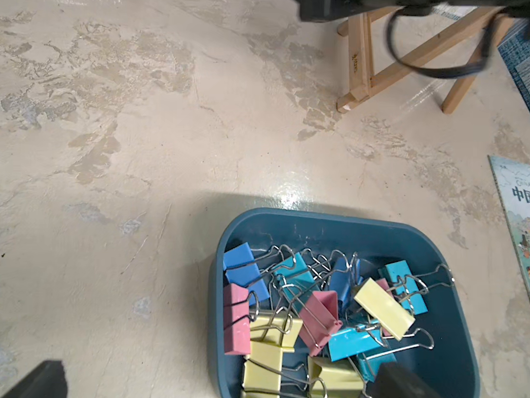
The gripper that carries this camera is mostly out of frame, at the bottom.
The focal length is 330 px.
For the fingers to line up with the yellow clip located at (373, 298), the hand should shift 0.14m right.
Relative to the end effector, the blue clip located at (240, 267) falls on the right.
Along where the gripper points, the separation between its tips and the blue clip located at (240, 267) is 0.17m.
Only counting the approach direction, the yellow clip located at (373, 298) is forward of the fingertip plane by 0.16m.
